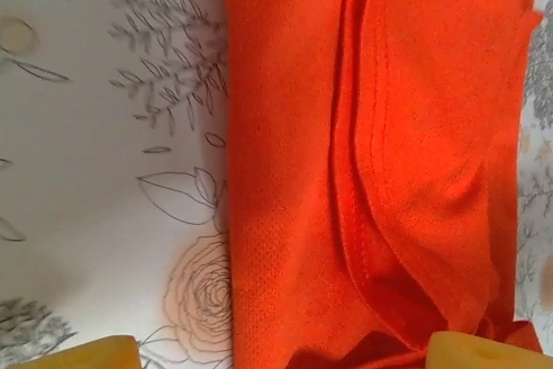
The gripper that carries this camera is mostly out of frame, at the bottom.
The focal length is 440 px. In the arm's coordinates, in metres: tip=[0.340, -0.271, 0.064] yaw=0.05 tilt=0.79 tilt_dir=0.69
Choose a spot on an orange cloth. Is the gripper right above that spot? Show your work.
Orange cloth: pixel (362, 149)
Going straight down, the gripper lands at: (185, 309)
Gap right in the image ≈ 0.062 m
Gap up in the image ≈ 0.049 m
Image right, in the arm's axes = (cos(yaw), sin(yaw)) = (cos(0.05), sin(0.05)) = (0.999, 0.050)
Image up, in the arm's axes = (-sin(yaw), cos(yaw)) = (-0.050, 0.999)
Move = gap right × image right + gap up × image up = 0.062 × (0.999, 0.050) + 0.049 × (-0.050, 0.999) = (0.059, 0.052) m
Target = tip + move = (0.340, -0.271) + (0.059, 0.052) = (0.399, -0.219) m
Distance to move = √(0.059² + 0.052²) = 0.079 m
Lined up (within 0.02 m)? 0.079 ≥ 0.02, so no
